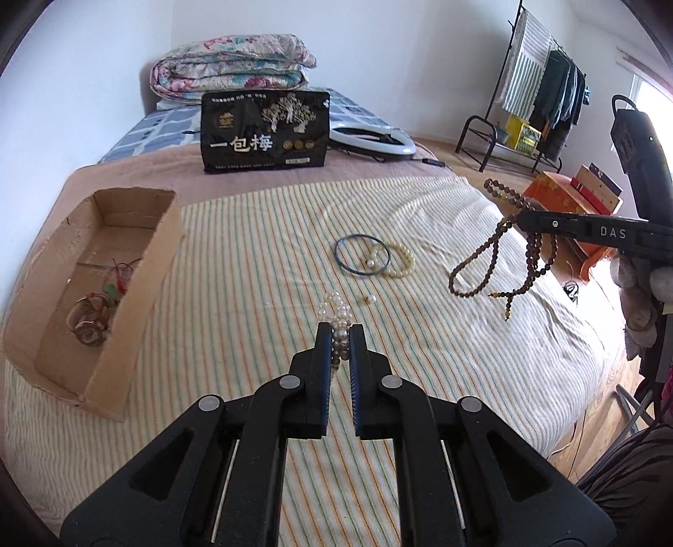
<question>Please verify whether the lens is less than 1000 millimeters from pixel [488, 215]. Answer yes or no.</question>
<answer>yes</answer>
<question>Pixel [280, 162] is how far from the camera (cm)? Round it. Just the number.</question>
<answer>44</answer>
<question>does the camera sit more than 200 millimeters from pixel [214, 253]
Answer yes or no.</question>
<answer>yes</answer>
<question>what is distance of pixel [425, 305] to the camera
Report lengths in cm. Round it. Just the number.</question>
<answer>28</answer>
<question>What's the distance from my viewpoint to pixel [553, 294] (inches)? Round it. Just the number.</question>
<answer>13</answer>
